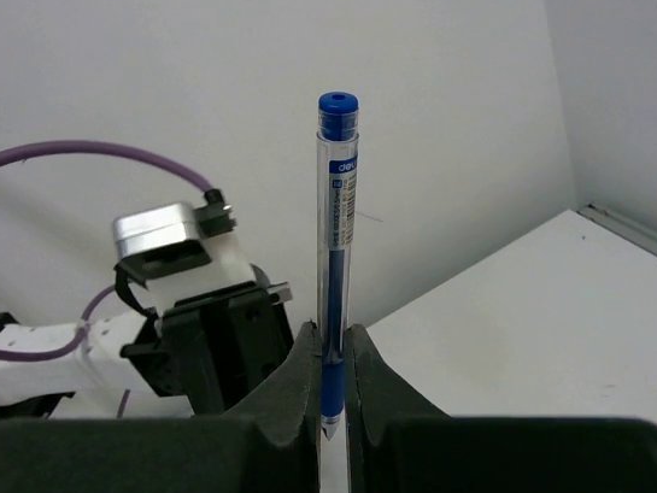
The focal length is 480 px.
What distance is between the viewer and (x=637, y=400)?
1.905 feet

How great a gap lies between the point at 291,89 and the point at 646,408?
26.48 inches

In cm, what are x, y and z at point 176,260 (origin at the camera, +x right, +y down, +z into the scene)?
(-8.2, 0.8, 25.9)

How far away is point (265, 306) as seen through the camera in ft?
0.866

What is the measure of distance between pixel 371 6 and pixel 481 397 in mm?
618

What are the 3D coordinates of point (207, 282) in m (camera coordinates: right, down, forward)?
(-0.070, 0.021, 0.277)

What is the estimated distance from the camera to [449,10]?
0.779m

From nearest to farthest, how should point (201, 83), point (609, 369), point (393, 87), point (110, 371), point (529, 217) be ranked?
point (110, 371), point (609, 369), point (201, 83), point (393, 87), point (529, 217)

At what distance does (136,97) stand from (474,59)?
1.832 ft

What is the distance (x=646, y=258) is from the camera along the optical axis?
0.744 m

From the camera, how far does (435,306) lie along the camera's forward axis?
34.19 inches

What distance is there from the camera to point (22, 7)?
2.056ft

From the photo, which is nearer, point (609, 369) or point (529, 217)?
point (609, 369)

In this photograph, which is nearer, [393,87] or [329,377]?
[329,377]

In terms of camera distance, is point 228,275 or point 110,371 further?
point 110,371

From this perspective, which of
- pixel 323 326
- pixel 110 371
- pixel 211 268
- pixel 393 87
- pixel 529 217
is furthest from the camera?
pixel 529 217

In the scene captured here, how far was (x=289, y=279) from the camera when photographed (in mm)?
919

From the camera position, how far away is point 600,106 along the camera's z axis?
0.812 meters

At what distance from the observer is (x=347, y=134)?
10.2 cm

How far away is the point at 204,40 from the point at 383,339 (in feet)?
1.873

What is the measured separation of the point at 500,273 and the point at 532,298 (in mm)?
90

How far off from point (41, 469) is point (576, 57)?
0.962m

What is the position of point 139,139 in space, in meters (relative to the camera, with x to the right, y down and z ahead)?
(-0.288, -0.163, 0.736)
